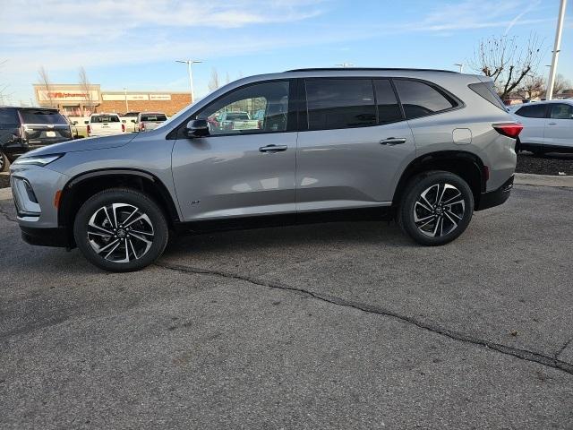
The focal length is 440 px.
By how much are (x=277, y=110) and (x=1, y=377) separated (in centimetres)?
308

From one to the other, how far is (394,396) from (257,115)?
2893mm

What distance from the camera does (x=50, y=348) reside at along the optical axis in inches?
114

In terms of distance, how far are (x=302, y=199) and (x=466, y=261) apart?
1.73 m

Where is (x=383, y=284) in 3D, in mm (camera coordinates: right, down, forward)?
(837, 598, 3783)

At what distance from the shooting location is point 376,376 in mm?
2506

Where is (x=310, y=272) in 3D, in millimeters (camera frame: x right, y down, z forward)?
(221, 537, 4082)

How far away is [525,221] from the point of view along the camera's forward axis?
580 centimetres

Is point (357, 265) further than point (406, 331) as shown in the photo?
Yes

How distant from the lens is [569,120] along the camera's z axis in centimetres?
1102

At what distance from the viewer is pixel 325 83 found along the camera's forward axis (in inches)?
174

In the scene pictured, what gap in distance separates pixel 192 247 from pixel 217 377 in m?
2.59

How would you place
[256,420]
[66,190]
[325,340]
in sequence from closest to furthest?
[256,420]
[325,340]
[66,190]

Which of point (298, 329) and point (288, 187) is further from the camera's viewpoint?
point (288, 187)

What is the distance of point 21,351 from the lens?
288cm

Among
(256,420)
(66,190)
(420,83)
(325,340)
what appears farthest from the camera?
(420,83)

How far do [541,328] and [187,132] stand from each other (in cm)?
325

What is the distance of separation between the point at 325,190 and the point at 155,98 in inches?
2893

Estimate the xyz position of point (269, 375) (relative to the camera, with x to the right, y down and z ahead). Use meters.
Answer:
(-0.10, 0.93, 2.54)

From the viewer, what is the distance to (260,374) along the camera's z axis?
8.40 feet

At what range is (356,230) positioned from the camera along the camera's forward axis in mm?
5500

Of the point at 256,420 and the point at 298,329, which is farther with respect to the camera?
the point at 298,329

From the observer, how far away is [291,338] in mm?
2947
